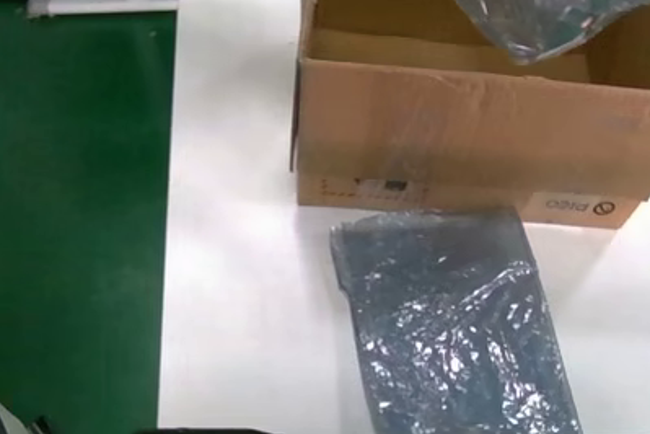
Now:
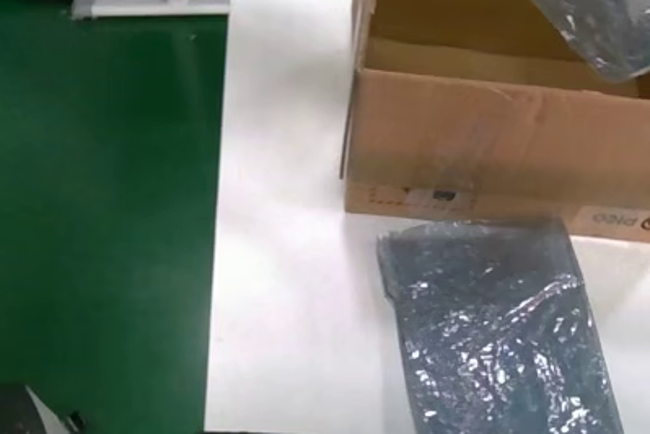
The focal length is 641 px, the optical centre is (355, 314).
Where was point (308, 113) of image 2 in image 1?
[260, 107]
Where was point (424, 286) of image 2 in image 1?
[377, 277]
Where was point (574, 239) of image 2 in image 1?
[527, 225]
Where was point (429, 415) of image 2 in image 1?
[383, 406]
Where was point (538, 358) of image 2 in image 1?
[492, 345]
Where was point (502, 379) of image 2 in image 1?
[456, 367]
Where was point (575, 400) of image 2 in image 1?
[530, 386]
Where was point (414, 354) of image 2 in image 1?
[369, 346]
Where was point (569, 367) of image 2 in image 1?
[523, 354]
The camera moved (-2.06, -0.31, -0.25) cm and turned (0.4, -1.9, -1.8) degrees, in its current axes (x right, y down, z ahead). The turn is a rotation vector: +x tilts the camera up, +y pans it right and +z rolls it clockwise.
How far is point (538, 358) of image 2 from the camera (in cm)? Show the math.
Match in image 1: (492, 345)
Lens distortion: small
Corrected for the turn = (492, 345) rotated by (-0.4, 1.9, 1.8) degrees = (513, 354)
Parallax in x = 513 - 538 = -25 px
Pixels from centre = 513 - 355 = 158 px
Depth = (focal length * move right - pixels from centre * move ahead) / parallax = (641 * (-2.06) - 158 * (-0.25)) / (-25) = (-1320.46 - (-39.5)) / (-25) = -1280.96 / (-25) = 51.2 cm
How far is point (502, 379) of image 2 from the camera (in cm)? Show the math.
Match in image 1: (456, 367)
Lens distortion: small
Corrected for the turn = (456, 367) rotated by (-0.4, 1.9, 1.8) degrees = (476, 375)
Parallax in x = 476 - 502 = -26 px
Pixels from centre = 476 - 355 = 121 px
Depth = (focal length * move right - pixels from centre * move ahead) / parallax = (641 * (-2.06) - 121 * (-0.25)) / (-26) = (-1320.46 - (-30.25)) / (-26) = -1290.21 / (-26) = 49.6 cm
